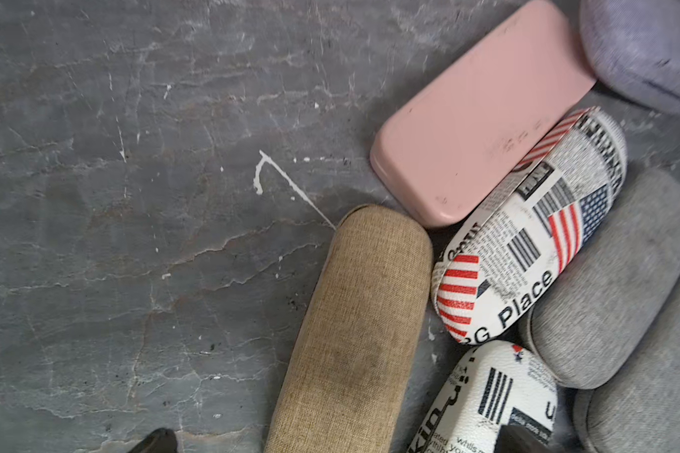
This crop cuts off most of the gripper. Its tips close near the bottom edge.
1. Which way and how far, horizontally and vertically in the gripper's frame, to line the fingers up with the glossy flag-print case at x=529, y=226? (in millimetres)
right by 106 millimetres and up by 22 millimetres
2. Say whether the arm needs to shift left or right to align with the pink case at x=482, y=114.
right
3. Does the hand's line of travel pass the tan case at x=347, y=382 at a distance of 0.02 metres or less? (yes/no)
no
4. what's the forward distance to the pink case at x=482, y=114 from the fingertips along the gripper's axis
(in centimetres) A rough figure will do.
16 centimetres
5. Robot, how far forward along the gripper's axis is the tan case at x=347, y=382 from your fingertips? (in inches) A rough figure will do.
2 inches
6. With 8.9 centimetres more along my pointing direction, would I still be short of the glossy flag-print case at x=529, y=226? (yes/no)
yes
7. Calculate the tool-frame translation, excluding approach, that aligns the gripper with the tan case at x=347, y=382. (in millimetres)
right by 5 millimetres and down by 34 millimetres
